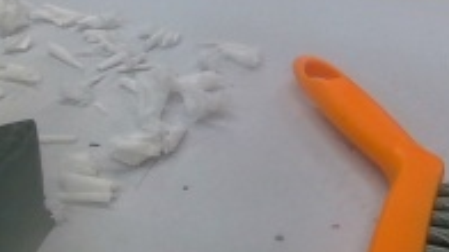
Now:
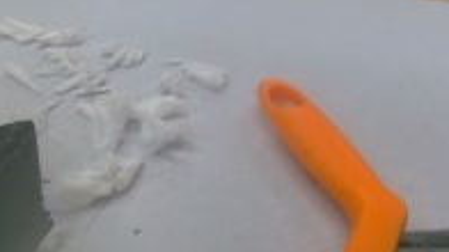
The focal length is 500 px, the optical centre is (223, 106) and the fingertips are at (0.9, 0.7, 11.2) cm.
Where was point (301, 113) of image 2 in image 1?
[336, 85]
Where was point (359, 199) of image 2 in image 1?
[397, 159]
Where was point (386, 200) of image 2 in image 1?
[423, 158]
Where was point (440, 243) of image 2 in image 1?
out of view
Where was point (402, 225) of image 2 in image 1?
[440, 179]
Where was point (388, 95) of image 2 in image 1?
[417, 72]
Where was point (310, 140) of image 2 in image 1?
[347, 109]
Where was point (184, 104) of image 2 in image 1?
[222, 79]
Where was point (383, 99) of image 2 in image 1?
[413, 76]
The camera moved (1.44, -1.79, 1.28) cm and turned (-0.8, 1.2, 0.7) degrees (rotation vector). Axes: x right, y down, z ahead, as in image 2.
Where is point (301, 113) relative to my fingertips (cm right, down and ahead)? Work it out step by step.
Same point in image 1: (336, 85)
Lens distortion: small
Corrected for the turn = (336, 85) rotated by (0.8, -1.2, -0.7) degrees = (325, 77)
Parallax in y = 77 − 113 = -36 px
Pixels from centre = 77 − 106 = -29 px
Depth = (focal length × move down − pixels from centre × move ahead) ÷ parallax = (500 × (-1.79) − (-29) × 1.28) ÷ (-36) = (-895 − (-37.12)) ÷ (-36) = -857.88 ÷ (-36) = 23.8 cm
Right of the camera = (x − centre x) × depth ÷ focal length = (301 − 223) × 23.8 ÷ 500 = 3.7 cm
Down from the camera = (y − centre y) × depth ÷ focal length = (113 − 106) × 23.8 ÷ 500 = 0.3 cm
From the fingertips = (right, down, depth) − fingertips = (3.7, 0.3, 23.8) − (0.9, 0.7, 11.2) = (2.8, -0.4, 12.6) cm
Would the fingertips close on that exact spot? no
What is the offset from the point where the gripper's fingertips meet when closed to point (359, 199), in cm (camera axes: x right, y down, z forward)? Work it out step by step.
Same point in image 1: (397, 159)
Lens distortion: small
Corrected for the turn = (397, 159) rotated by (0.8, -1.2, -0.7) degrees = (386, 150)
Parallax in y = 150 − 199 = -49 px
Pixels from centre = 150 − 106 = 44 px
Depth = (focal length × move down − pixels from centre × move ahead) ÷ parallax = (500 × (-1.79) − 44 × 1.28) ÷ (-49) = (-895 − 56.32) ÷ (-49) = -951.32 ÷ (-49) = 19.4 cm
Right of the camera = (x − centre x) × depth ÷ focal length = (359 − 223) × 19.4 ÷ 500 = 5.3 cm
Down from the camera = (y − centre y) × depth ÷ focal length = (199 − 106) × 19.4 ÷ 500 = 3.6 cm
From the fingertips = (right, down, depth) − fingertips = (5.3, 3.6, 19.4) − (0.9, 0.7, 11.2) = (4.4, 2.9, 8.2) cm
Would the fingertips close on that exact spot? no
